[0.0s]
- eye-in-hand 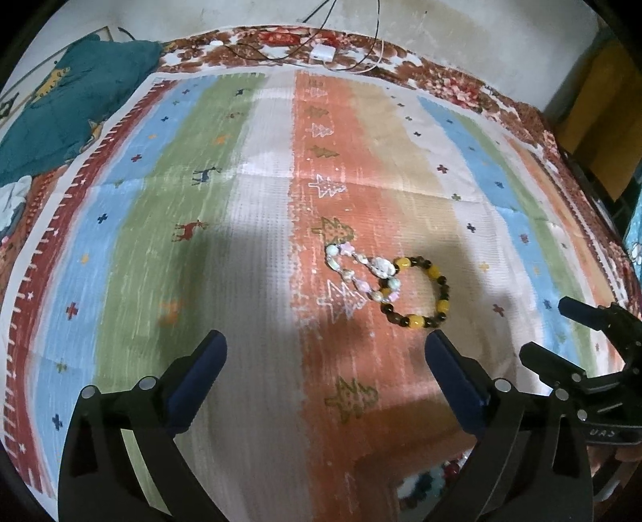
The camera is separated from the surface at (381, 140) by 35.2 cm.
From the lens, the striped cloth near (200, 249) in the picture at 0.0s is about 20.4 cm away.
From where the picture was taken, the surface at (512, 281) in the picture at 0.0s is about 25.7 cm away.
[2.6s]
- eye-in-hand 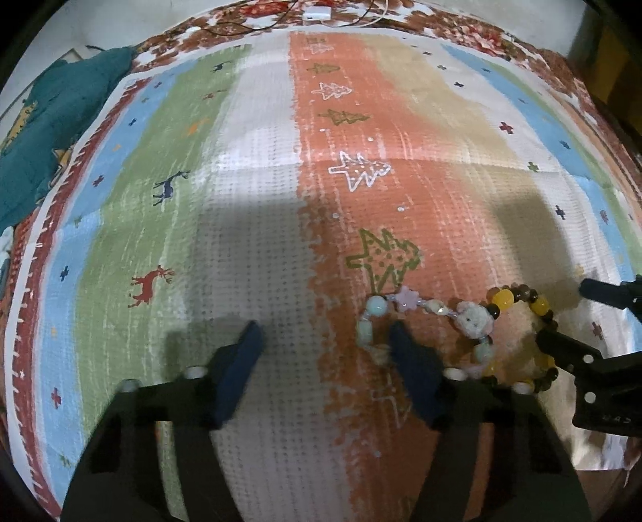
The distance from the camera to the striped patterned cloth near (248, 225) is 14.0 cm.
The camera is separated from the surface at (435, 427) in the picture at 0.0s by 16.3 cm.
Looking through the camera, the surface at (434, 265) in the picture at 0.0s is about 24.5 cm away.
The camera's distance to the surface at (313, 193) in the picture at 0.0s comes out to 26.3 cm.
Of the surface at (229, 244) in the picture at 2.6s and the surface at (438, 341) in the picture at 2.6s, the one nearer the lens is the surface at (438, 341) in the picture at 2.6s.
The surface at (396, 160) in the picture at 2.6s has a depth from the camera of 16.3 cm.
